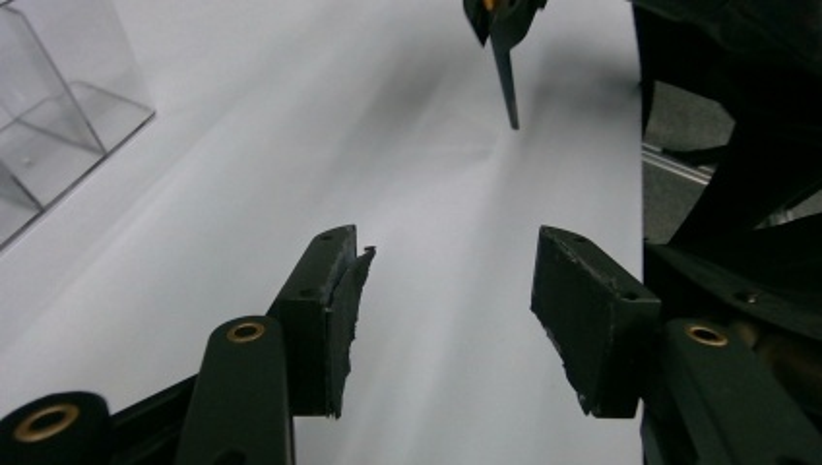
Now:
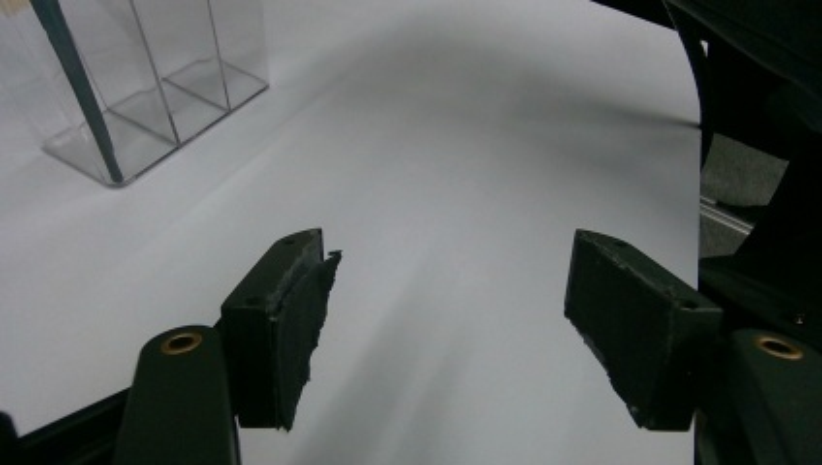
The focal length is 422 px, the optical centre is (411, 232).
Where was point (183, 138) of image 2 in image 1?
[45, 200]
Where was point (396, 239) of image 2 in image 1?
hidden
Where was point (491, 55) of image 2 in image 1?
[421, 41]
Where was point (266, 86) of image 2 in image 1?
[152, 114]
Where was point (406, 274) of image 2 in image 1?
hidden
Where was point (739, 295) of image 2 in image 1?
[694, 275]
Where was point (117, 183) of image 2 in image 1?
out of view
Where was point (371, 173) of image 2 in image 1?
[290, 212]
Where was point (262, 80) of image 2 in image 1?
[146, 107]
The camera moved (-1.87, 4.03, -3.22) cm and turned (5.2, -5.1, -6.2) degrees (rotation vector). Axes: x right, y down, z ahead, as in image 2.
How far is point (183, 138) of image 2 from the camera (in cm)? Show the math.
Match in image 1: (45, 200)
Lens distortion: small
Without the rotation = (45, 200) rotated by (-5.2, 5.1, 6.2) degrees = (111, 205)
Shift in x = 111 - 183 = -72 px
Pixels from centre = 111 - 411 = -300 px
Depth = (focal length * move right - pixels from centre * move ahead) / shift = (422 * (-1.87) - (-300) * (-3.22)) / (-72) = (-789.14 - 966) / (-72) = -1755.14 / (-72) = 24.4 cm
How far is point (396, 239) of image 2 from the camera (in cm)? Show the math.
Match in image 1: hidden, so can't triangulate
Estimated depth ≈ 23.2 cm
